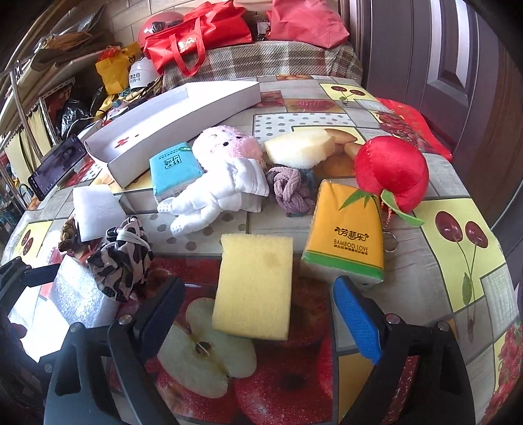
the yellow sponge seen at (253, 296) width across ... 4 centimetres
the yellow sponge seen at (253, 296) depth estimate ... 10 centimetres
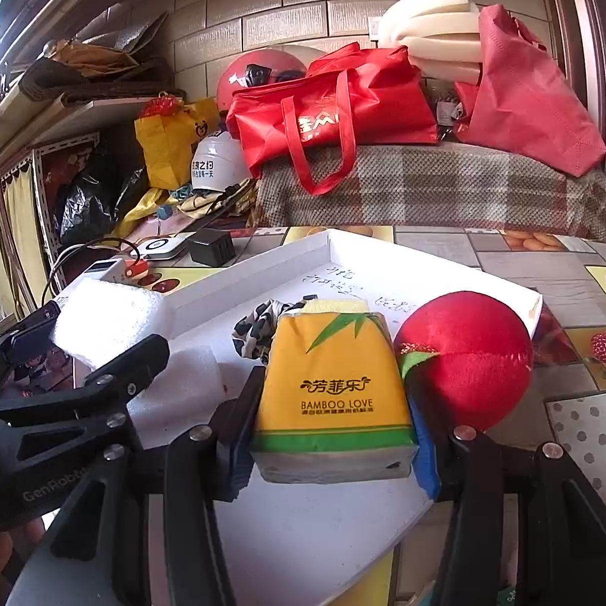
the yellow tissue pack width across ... 5 centimetres
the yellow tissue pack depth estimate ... 9 centimetres
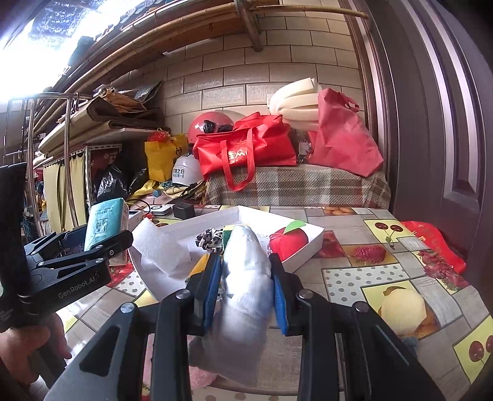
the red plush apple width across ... 6 centimetres
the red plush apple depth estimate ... 29 centimetres
